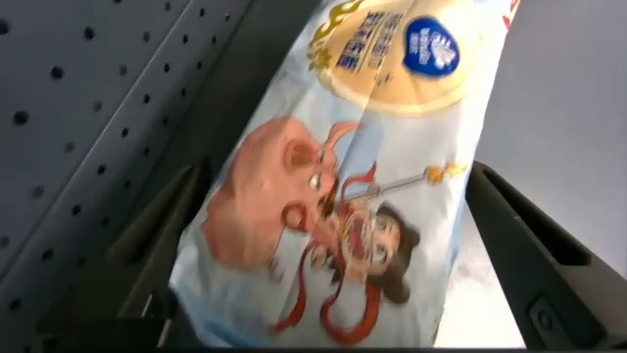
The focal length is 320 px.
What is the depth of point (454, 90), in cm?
10.4
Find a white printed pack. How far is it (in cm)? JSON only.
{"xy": [318, 245], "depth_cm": 8.9}
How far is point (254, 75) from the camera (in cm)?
24.5
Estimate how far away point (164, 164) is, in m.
0.220
